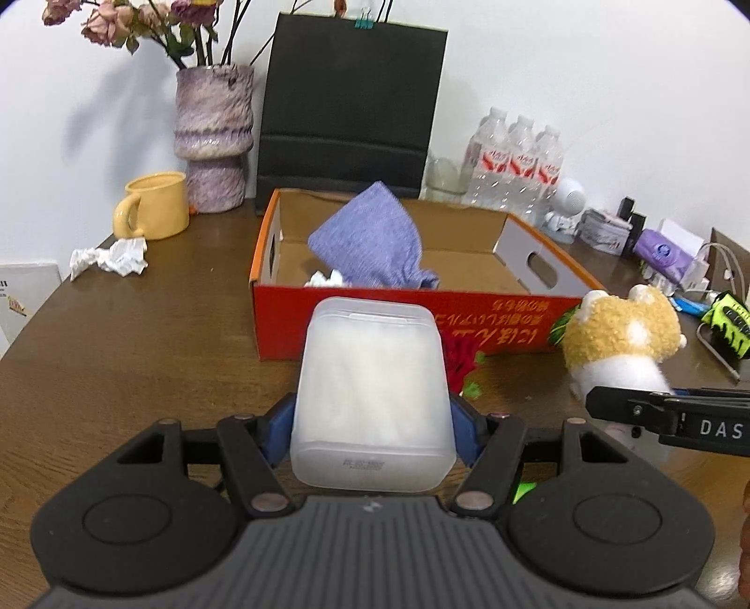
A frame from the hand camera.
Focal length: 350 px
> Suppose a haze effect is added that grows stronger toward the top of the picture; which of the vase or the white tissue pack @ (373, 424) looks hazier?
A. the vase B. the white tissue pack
A
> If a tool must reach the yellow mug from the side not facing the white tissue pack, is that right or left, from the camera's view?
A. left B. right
A
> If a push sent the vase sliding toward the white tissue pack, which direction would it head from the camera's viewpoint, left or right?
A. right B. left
A
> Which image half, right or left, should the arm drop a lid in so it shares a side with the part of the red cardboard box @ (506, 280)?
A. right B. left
A
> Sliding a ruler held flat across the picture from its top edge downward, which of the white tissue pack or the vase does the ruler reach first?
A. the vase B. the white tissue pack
A
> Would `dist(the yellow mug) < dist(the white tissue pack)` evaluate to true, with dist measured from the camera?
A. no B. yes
A
